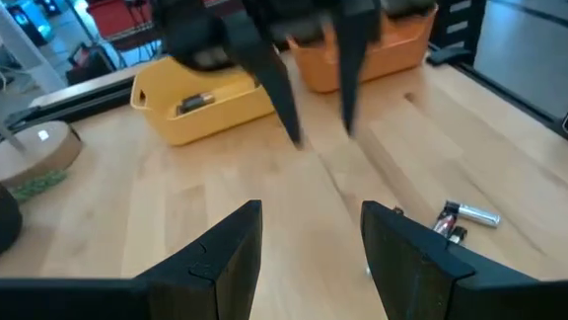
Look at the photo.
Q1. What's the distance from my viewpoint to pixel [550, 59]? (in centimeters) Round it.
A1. Depth: 169 centimeters.

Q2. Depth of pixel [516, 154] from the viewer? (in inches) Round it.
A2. Looks like 12 inches.

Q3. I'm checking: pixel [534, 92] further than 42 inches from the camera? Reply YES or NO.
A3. YES

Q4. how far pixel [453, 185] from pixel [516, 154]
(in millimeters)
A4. Approximately 77 millimeters.

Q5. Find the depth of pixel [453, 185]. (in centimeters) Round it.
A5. Approximately 31 centimeters.

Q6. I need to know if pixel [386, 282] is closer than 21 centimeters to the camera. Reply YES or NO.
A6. YES

